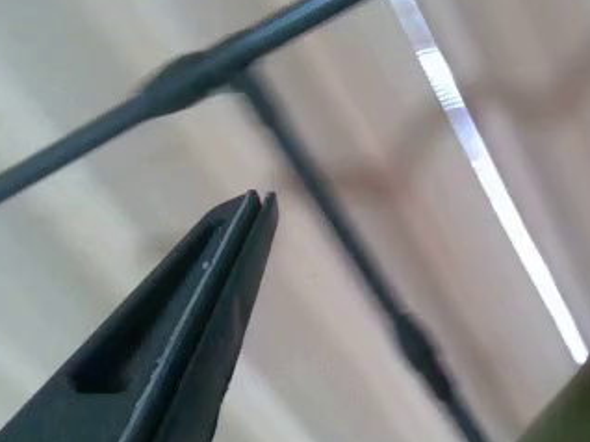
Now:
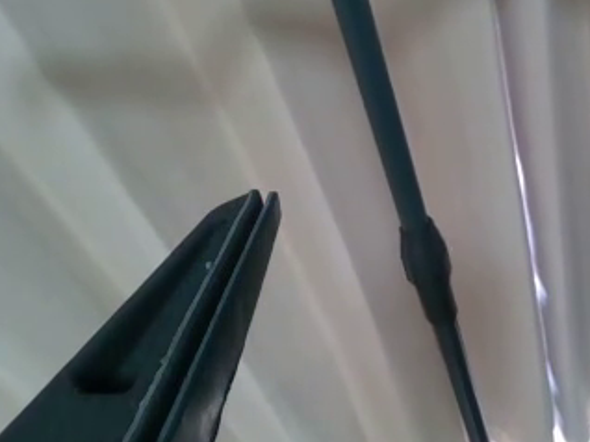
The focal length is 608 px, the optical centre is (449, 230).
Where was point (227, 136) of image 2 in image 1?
[274, 277]
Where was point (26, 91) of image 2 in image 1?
[135, 268]
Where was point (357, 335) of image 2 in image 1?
[416, 429]
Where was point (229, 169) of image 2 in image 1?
[281, 302]
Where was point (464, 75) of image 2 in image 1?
[444, 198]
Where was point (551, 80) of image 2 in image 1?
[521, 188]
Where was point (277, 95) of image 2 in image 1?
[304, 240]
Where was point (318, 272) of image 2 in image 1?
[368, 376]
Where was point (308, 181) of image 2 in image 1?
[342, 301]
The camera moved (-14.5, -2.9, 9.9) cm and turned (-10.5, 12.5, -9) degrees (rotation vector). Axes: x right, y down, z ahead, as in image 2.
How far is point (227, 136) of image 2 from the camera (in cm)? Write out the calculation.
Match in image 1: (274, 277)
Lens distortion: small
Without the rotation = (274, 277) rotated by (10.5, -12.5, 9) degrees = (120, 122)
Parallax in x = 120 − 227 = -107 px
Pixels from centre = 120 − 449 = -329 px
Depth = (focal length × move right − pixels from centre × move ahead) / parallax = (608 × (-14.5) − (-329) × 9.9) / (-107) = (-8816 − (-3257.1)) / (-107) = -5558.9 / (-107) = 52.0 cm
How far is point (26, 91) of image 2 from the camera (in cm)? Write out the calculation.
Match in image 1: (135, 268)
Lens distortion: small
Without the rotation = (135, 268) rotated by (10.5, -12.5, 9) degrees = (-57, 83)
Parallax in x = -57 − 26 = -83 px
Pixels from centre = -57 − 449 = -506 px
Depth = (focal length × move right − pixels from centre × move ahead) / parallax = (608 × (-14.5) − (-506) × 9.9) / (-83) = (-8816 − (-5009.4)) / (-83) = -3806.6 / (-83) = 45.9 cm
